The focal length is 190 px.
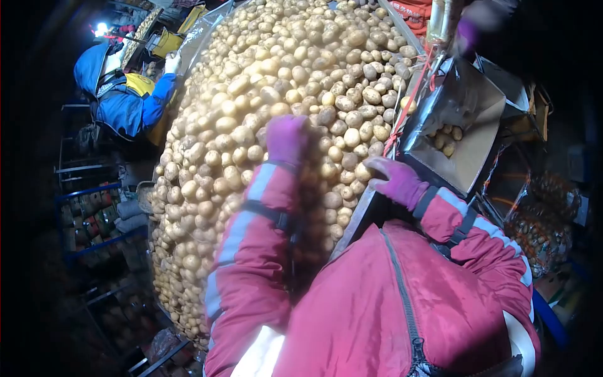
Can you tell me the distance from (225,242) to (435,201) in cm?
37.4

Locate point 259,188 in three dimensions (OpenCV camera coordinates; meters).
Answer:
(-0.095, -0.009, 0.339)

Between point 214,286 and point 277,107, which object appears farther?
point 277,107

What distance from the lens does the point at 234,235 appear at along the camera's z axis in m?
0.29

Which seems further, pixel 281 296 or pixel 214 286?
pixel 281 296

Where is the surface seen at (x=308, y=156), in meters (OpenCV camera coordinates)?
(-0.008, -0.091, 0.469)

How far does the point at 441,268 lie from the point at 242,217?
0.32 metres

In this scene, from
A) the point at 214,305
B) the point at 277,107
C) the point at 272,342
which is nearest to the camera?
the point at 272,342

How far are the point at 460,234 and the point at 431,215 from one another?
69 millimetres

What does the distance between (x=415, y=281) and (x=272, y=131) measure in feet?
1.22

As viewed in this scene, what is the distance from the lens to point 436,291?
160mm

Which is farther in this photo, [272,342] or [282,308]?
[282,308]

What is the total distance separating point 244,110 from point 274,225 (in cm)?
34.5

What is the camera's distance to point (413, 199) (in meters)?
0.33

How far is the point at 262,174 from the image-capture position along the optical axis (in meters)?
0.35

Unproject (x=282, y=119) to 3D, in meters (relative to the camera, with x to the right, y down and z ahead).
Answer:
(-0.065, -0.161, 0.398)

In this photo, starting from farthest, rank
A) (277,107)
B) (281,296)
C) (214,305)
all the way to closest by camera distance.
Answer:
1. (277,107)
2. (281,296)
3. (214,305)

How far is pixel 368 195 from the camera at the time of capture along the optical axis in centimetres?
47.8

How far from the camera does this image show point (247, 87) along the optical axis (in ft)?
1.50

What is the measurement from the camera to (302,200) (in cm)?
49.9

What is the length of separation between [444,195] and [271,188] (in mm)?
314

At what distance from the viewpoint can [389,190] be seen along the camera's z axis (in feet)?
1.21

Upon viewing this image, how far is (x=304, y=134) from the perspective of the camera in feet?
1.31
